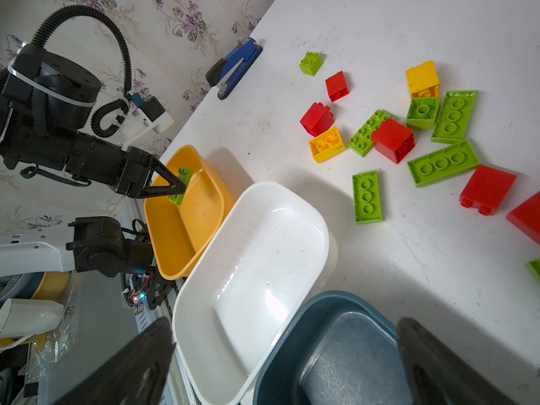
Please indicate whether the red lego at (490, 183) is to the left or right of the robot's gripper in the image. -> right
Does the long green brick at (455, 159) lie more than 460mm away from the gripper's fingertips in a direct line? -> no
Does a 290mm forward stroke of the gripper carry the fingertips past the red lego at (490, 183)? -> yes
